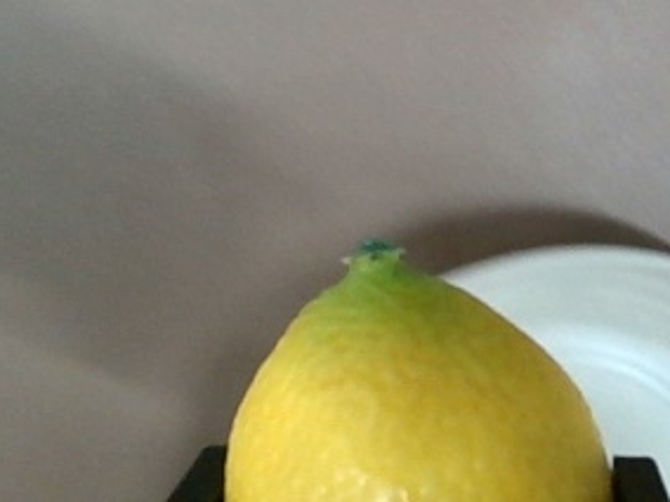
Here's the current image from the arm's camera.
- is the spot at pixel (x=536, y=498) nearer to camera compared to the spot at pixel (x=12, y=309)
- yes
- How far away does the spot at pixel (x=128, y=251) sit from the point where this was shot? (in cm) A rough figure will do.
- About 26 cm.
- i need the depth for the spot at pixel (x=645, y=364)
(in cm) A rough figure will do.
- 26 cm or so.
- How far into the scene is the spot at pixel (x=128, y=451), counting from the camera? (in cm) A rough figure will do.
- The camera is 27 cm from the spot at pixel (x=128, y=451).
